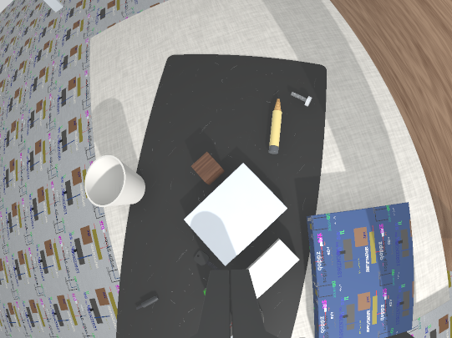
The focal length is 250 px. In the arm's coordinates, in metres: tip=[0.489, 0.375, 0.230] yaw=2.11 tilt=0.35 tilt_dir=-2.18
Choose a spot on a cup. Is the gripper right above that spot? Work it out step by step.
Cup: pixel (111, 182)
Spot straight below the gripper: (255, 240)
Error right in the image ≈ -0.264 m
Error up in the image ≈ 0.112 m
Image right, in the arm's axes = (cos(yaw), sin(yaw)) = (cos(2.11), sin(2.11)) = (-0.513, 0.858)
Image up, in the arm's axes = (-sin(yaw), cos(yaw)) = (-0.858, -0.513)
Move = error right × image right + error up × image up = -0.264 × (-0.513, 0.858) + 0.112 × (-0.858, -0.513) = (0.039, -0.284) m
Goal = tip + move = (0.489, 0.375) + (0.039, -0.284) = (0.528, 0.091) m
Length of the move = √(0.039² + (-0.284)²) = 0.287 m
Lined up (within 0.02 m)? 0.287 ≥ 0.02, so no
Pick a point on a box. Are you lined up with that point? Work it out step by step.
Box: pixel (235, 214)
Spot straight below the gripper: (255, 240)
Error right in the image ≈ -0.031 m
Error up in the image ≈ 0.046 m
Image right, in the arm's axes = (cos(yaw), sin(yaw)) = (cos(2.11), sin(2.11)) = (-0.513, 0.858)
Image up, in the arm's axes = (-sin(yaw), cos(yaw)) = (-0.858, -0.513)
Move = error right × image right + error up × image up = -0.031 × (-0.513, 0.858) + 0.046 × (-0.858, -0.513) = (-0.024, -0.050) m
Goal = tip + move = (0.489, 0.375) + (-0.024, -0.050) = (0.465, 0.325) m
Length of the move = √((-0.024)² + (-0.050)²) = 0.055 m
Lined up (within 0.02 m)? 0.055 ≥ 0.02, so no
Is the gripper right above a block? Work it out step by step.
Block: pixel (271, 266)
Spot straight below the gripper: (255, 240)
Error right in the image ≈ 0.025 m
Error up in the image ≈ -0.040 m
Image right, in the arm's axes = (cos(yaw), sin(yaw)) = (cos(2.11), sin(2.11)) = (-0.513, 0.858)
Image up, in the arm's axes = (-sin(yaw), cos(yaw)) = (-0.858, -0.513)
Move = error right × image right + error up × image up = 0.025 × (-0.513, 0.858) + (-0.040) × (-0.858, -0.513) = (0.021, 0.042) m
Goal = tip + move = (0.489, 0.375) + (0.021, 0.042) = (0.510, 0.417) m
Length of the move = √(0.021² + 0.042²) = 0.047 m
Lined up (within 0.02 m)? 0.047 ≥ 0.02, so no
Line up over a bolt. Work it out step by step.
Bolt: pixel (302, 99)
Spot straight below the gripper: (255, 240)
Error right in the image ≈ 0.101 m
Error up in the image ≈ 0.252 m
Image right, in the arm's axes = (cos(yaw), sin(yaw)) = (cos(2.11), sin(2.11)) = (-0.513, 0.858)
Image up, in the arm's axes = (-sin(yaw), cos(yaw)) = (-0.858, -0.513)
Move = error right × image right + error up × image up = 0.101 × (-0.513, 0.858) + 0.252 × (-0.858, -0.513) = (-0.268, -0.043) m
Goal = tip + move = (0.489, 0.375) + (-0.268, -0.043) = (0.221, 0.332) m
Length of the move = √((-0.268)² + (-0.043)²) = 0.271 m
Lined up already (within 0.02 m)? 0.271 ≥ 0.02, so no
